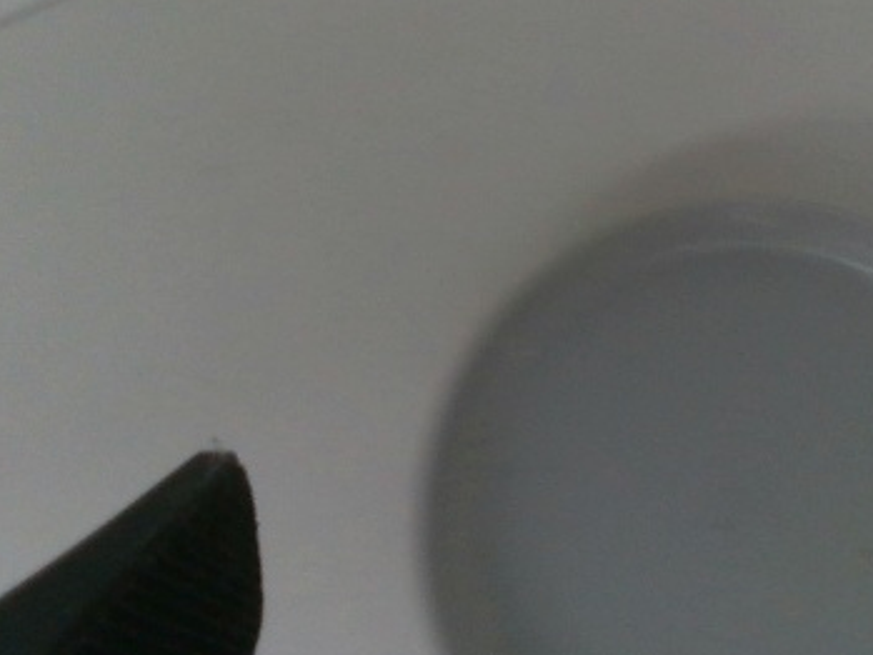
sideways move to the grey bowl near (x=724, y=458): Right: 0.048 m.
